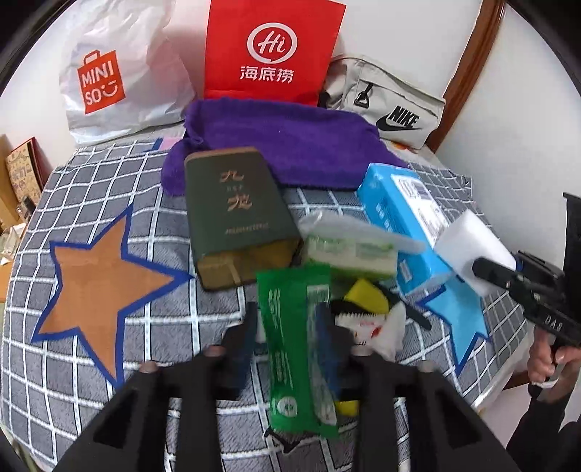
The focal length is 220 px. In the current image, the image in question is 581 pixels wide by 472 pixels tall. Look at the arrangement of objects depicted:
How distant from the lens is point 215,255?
0.138m

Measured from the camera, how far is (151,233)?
193 mm

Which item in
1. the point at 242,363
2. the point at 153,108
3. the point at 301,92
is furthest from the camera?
the point at 301,92

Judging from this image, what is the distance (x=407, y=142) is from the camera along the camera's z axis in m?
0.457

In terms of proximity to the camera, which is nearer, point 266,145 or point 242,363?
point 242,363

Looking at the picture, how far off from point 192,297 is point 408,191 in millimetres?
259

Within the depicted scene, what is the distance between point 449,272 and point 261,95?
41.4cm

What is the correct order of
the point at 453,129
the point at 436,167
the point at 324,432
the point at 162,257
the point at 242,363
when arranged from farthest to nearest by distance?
the point at 453,129 → the point at 436,167 → the point at 162,257 → the point at 324,432 → the point at 242,363

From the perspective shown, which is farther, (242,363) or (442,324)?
(442,324)

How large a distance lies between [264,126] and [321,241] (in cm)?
28.1

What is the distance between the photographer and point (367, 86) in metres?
0.353

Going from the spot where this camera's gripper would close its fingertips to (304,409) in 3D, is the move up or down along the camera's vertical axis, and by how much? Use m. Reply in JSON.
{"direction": "down", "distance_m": 0.064}

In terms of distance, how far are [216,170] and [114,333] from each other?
17.0 centimetres

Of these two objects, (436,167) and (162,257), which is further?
(436,167)

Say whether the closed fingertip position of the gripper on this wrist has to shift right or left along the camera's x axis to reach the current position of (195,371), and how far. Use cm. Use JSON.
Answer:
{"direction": "left", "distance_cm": 3.1}

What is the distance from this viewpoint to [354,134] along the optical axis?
0.378 meters

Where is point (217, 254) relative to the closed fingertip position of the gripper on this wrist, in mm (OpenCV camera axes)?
(-44, -33, 8)

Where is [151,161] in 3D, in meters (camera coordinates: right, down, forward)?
(-0.191, -0.128, 0.253)

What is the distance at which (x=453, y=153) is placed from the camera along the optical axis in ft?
1.796

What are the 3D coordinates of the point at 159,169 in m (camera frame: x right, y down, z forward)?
(-0.170, -0.111, 0.247)

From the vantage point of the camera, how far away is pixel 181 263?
0.613 feet

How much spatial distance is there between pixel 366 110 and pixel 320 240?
1.298 feet

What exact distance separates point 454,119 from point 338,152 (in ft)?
1.894

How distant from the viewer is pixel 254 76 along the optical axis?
0.307m

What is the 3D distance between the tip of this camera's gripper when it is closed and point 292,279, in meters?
0.020

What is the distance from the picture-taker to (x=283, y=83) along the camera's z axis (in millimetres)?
327

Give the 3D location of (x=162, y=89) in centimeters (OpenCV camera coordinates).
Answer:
(-19.7, -25.8, 24.0)
